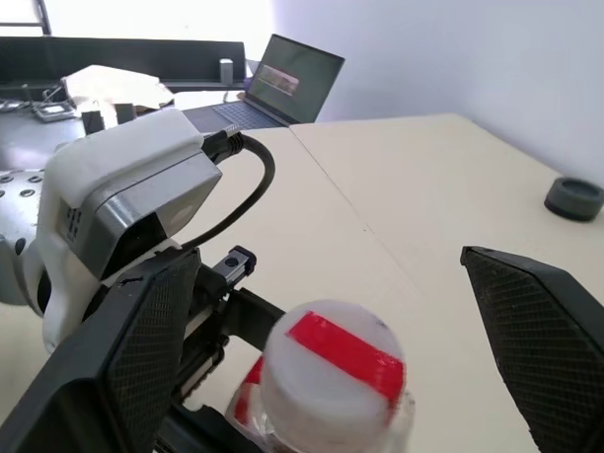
Prompt: Pixel <29, 363>: how much farther than pixel <18, 251>? Roughly is fine.
Response: ~132 mm

Prompt: Pixel <249, 96>: how much farther than pixel <121, 377>? Roughly is fine.
Response: ~1033 mm

Prompt: Pixel <334, 67>: how much farther than pixel <22, 264>? Roughly is fine.
Response: ~849 mm

Prompt: how far between pixel <121, 377> and pixel <29, 363>
Roughly is fine.
Response: ~316 mm

Prompt: quick q: pixel <17, 408> under 40 mm from the cam?
Response: no

Prompt: Based on this photo, what's the distance between pixel <22, 264> and pixel <334, 67>? Roughly is fine.
Response: ~975 mm

